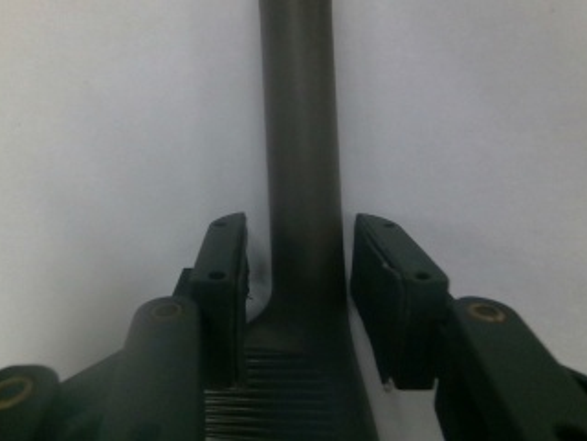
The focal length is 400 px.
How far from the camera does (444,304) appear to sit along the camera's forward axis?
71 mm

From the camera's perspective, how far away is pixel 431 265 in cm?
7.4

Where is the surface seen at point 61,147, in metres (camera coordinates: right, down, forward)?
(-0.073, -0.023, 0.120)

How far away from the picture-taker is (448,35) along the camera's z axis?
11.3 centimetres

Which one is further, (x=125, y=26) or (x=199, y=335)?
(x=125, y=26)

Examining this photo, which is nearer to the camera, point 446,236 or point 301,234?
point 301,234

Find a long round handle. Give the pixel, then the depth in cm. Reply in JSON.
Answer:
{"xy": [299, 111], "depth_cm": 8.7}

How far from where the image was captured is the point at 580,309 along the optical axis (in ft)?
0.357

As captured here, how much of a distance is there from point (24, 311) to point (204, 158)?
75 mm

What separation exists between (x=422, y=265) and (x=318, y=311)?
2.5 centimetres

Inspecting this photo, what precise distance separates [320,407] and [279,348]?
0.014 m

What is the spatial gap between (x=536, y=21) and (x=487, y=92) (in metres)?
0.023

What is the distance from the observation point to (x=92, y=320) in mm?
118

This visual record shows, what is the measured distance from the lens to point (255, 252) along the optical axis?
11.4 cm

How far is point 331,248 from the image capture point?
0.089 m

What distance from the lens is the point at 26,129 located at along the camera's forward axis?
121 mm

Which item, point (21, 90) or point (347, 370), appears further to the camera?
point (21, 90)

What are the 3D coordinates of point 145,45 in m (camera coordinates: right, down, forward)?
(-0.045, -0.054, 0.119)
